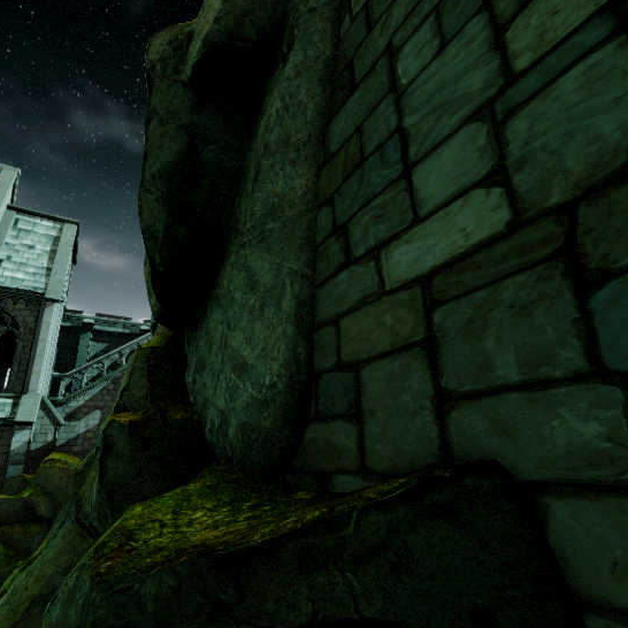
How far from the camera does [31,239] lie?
2237cm

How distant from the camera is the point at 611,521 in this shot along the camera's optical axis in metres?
1.42

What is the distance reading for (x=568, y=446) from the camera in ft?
5.24

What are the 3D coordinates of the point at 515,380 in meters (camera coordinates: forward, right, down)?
(1.85, 1.04, 0.34)

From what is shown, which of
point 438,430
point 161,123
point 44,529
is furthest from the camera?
point 44,529

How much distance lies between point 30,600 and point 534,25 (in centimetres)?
1011

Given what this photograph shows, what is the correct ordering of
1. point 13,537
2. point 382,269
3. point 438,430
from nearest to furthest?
point 438,430 < point 382,269 < point 13,537

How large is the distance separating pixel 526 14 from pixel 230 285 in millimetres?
3838

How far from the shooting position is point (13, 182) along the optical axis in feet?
74.8

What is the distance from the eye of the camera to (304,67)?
4403 mm

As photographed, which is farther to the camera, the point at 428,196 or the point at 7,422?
the point at 7,422

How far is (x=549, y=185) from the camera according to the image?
6.16 ft

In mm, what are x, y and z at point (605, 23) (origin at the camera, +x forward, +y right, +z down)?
(1778, 1407, -1393)

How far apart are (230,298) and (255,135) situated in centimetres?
243

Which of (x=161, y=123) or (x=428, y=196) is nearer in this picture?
(x=428, y=196)

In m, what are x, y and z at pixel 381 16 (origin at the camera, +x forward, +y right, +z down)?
(3.49, 0.63, -2.74)

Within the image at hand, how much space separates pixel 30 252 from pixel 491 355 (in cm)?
2641

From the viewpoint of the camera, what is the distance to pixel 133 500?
5937 millimetres

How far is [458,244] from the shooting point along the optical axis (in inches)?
90.7

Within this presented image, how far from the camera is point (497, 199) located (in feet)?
6.96

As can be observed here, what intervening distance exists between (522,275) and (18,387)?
76.9 feet

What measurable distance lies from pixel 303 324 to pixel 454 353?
1795 millimetres

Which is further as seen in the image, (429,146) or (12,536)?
(12,536)
